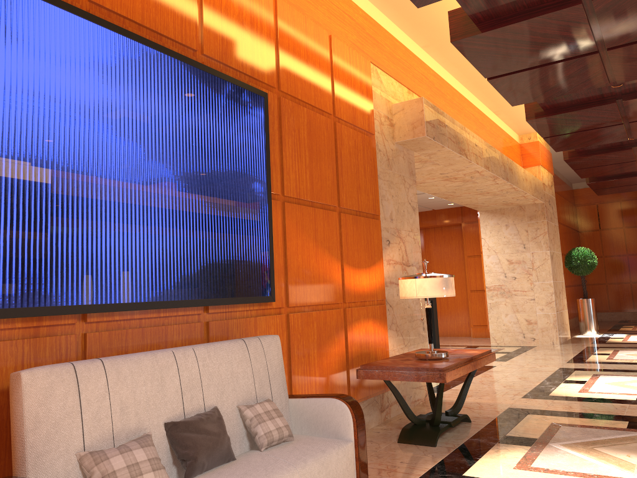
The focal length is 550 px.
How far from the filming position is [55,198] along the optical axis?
8.00ft

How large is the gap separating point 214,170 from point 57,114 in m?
1.02

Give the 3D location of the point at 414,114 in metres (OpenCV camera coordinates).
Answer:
(1.01, -1.08, 5.81)

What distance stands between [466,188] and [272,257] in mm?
5883

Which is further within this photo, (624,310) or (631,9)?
(624,310)

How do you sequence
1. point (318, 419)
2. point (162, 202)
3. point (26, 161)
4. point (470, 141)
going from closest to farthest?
1. point (26, 161)
2. point (162, 202)
3. point (318, 419)
4. point (470, 141)

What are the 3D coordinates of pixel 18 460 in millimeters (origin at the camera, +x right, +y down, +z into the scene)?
(-1088, 882, 1999)

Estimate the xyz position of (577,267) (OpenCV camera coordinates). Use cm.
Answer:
(581, 114, 1236)

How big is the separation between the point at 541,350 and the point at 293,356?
23.8 ft

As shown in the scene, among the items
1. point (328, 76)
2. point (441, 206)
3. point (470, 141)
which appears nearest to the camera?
point (328, 76)

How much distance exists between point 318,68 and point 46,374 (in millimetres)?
3284

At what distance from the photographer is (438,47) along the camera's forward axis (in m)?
6.97

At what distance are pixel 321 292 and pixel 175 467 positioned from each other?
6.55 ft

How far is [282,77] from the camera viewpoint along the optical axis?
13.6ft

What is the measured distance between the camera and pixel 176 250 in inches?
118

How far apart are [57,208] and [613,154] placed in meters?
9.29

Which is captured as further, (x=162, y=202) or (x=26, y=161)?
(x=162, y=202)

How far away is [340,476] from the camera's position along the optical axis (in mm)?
2829

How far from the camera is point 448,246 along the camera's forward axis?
44.5 ft

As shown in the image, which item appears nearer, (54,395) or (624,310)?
(54,395)

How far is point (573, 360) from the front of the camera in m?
8.34

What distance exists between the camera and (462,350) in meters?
5.00

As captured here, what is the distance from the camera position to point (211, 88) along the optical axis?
11.1ft
